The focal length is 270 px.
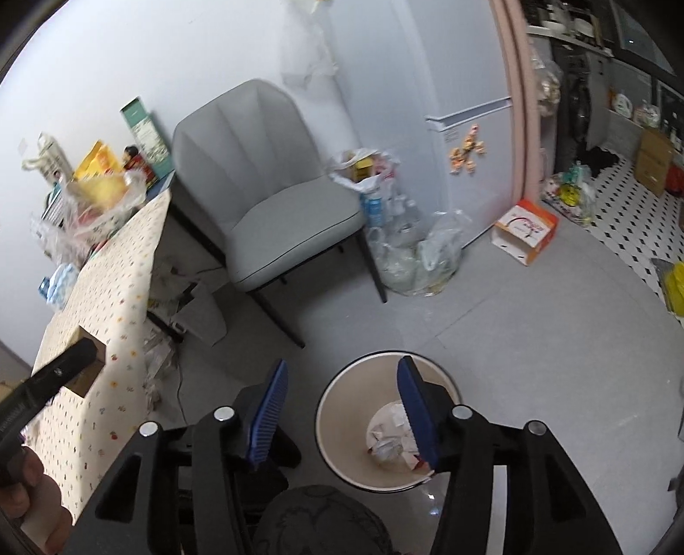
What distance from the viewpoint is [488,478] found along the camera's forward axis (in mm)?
43

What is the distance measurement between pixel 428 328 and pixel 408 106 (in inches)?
29.66

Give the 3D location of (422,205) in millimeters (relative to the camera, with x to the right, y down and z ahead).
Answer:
(320, -293, 1015)

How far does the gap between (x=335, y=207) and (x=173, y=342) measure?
1162 mm

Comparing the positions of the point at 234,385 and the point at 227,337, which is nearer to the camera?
the point at 234,385

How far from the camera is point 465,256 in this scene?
103.1 cm

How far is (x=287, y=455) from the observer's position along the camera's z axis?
70.2 cm

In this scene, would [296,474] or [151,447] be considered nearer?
[151,447]

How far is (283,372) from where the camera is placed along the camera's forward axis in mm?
102

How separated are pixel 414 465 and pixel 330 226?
2.073 feet

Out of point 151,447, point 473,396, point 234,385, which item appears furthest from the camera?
point 234,385

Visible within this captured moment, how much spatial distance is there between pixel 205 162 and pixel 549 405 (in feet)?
4.599

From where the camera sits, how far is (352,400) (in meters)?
0.498

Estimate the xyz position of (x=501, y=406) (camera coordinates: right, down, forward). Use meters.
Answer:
(0.487, 0.383, 0.637)

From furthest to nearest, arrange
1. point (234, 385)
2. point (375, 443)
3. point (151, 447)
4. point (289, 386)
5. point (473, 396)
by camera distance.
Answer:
point (234, 385), point (289, 386), point (473, 396), point (375, 443), point (151, 447)

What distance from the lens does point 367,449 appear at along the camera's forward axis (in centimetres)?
53.9

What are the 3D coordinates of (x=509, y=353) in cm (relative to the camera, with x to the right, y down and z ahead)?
(55.2, 24.1, 73.0)

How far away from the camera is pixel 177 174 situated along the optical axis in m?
0.753

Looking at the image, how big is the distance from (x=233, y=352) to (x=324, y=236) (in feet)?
2.446

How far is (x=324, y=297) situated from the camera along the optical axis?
3.717 feet

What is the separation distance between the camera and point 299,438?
30.67 inches

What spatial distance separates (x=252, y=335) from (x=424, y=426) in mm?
1167

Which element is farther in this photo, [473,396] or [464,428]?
[473,396]
